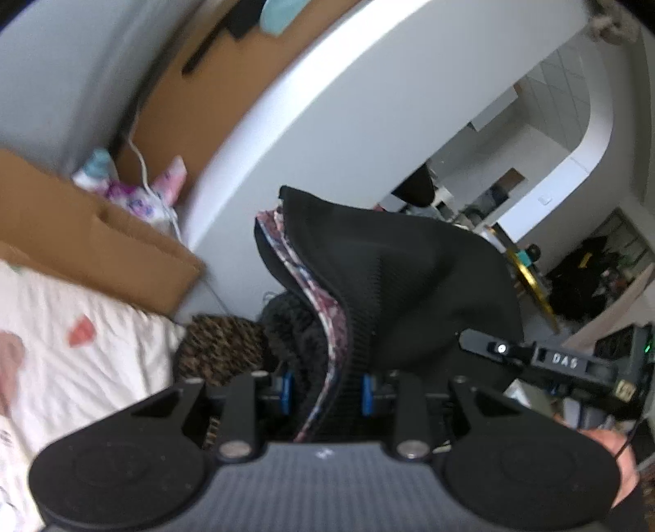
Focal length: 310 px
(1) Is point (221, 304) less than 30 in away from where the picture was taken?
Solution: Yes
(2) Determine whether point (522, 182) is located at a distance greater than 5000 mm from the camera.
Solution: No
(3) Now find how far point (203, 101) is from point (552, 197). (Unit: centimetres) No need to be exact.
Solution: 209
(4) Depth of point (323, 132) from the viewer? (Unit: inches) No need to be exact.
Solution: 16
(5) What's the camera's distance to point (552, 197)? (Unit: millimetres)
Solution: 1586
